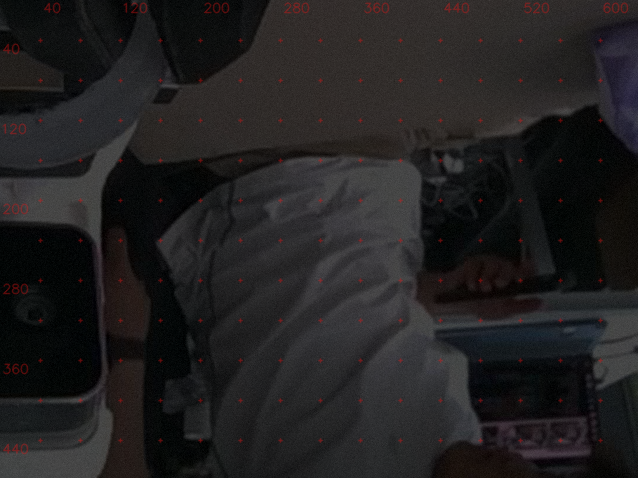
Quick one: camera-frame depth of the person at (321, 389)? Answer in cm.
98.2
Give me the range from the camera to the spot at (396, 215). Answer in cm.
105.9
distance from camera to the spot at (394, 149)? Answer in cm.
106.4
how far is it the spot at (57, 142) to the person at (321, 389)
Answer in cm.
88.7
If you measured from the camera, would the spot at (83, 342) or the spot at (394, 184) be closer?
spot at (83, 342)
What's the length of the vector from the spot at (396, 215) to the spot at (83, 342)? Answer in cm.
91.2
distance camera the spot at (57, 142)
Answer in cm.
11.1
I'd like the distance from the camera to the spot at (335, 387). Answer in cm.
98.4
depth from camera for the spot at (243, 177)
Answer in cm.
101.9
